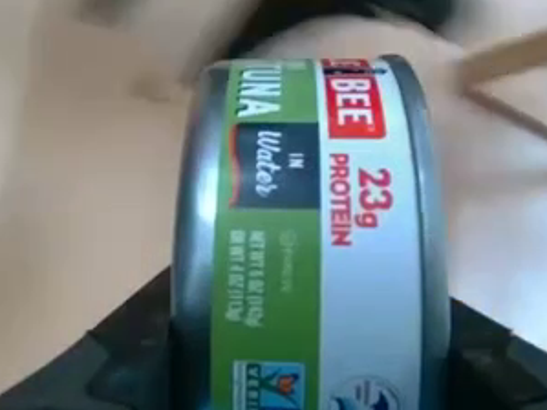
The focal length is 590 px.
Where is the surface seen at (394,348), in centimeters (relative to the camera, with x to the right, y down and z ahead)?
(1.4, 1.7, 7.4)

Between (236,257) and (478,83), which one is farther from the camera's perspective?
(478,83)

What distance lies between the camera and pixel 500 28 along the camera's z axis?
0.449 meters

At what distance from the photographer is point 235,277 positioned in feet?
0.247

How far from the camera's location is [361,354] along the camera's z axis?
0.074 metres

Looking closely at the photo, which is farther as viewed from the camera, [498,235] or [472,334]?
[498,235]

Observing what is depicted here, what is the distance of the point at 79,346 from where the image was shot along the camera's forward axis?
0.071 m

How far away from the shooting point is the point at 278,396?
74 millimetres

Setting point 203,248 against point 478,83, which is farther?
point 478,83

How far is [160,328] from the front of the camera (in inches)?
2.99

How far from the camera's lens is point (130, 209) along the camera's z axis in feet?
0.863

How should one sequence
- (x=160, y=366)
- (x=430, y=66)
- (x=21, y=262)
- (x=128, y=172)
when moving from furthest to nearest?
1. (x=430, y=66)
2. (x=128, y=172)
3. (x=21, y=262)
4. (x=160, y=366)

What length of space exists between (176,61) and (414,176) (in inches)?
8.85

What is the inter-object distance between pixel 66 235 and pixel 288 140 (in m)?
0.187

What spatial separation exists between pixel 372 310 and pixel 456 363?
1.1 cm

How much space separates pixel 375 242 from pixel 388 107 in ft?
0.072

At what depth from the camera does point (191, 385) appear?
0.075 m

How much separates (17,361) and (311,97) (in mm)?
192

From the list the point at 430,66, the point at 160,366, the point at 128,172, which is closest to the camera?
the point at 160,366

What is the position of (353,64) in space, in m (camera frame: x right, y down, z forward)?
(0.012, -0.022, 0.095)

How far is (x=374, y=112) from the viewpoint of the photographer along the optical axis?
0.085 meters

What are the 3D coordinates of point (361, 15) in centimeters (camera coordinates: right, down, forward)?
(3.3, -7.3, 23.0)

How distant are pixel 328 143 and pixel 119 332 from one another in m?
0.037
